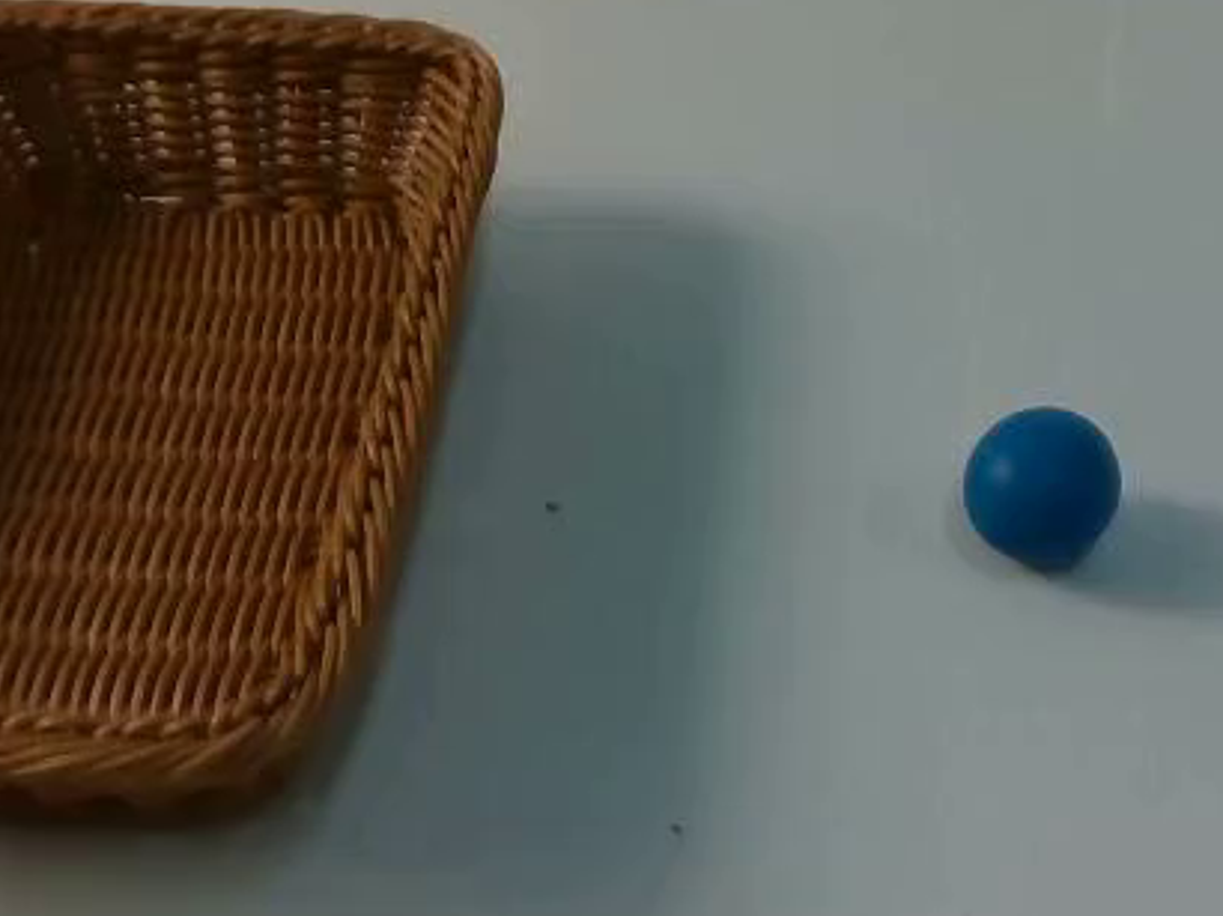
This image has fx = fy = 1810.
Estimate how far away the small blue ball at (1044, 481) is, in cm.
49.5
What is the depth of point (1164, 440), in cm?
55.5
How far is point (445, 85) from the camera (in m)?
0.582
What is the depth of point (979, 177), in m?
0.644
